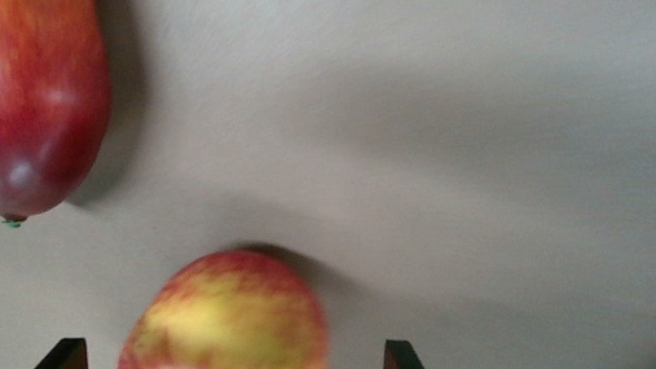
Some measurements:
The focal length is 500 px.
<question>If a tracker's offset is estimated x minus true x (rightward positive), and it put the estimate on the apple when the truth was the mango, is the offset negative or positive?</question>
<answer>positive</answer>
<question>Which side should I shove the apple from, left or right, so it slides out of the frame across the more distant side edge?</question>
<answer>left</answer>
<question>If a loop walks image rows from top to bottom, which of the apple or the mango does it hit first?</question>
<answer>the mango</answer>
<question>If I poke the mango on its left side, will it slide toward the centre of the photo?</question>
<answer>yes</answer>
<question>Cropping away the lower part of the picture bit by bit, which of the mango or the apple is the last to remain?</question>
<answer>the mango</answer>
